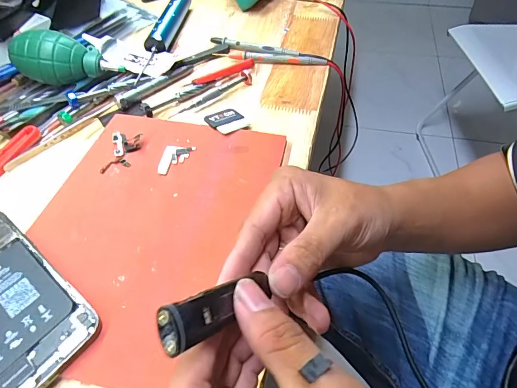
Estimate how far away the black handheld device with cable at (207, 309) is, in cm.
15.5
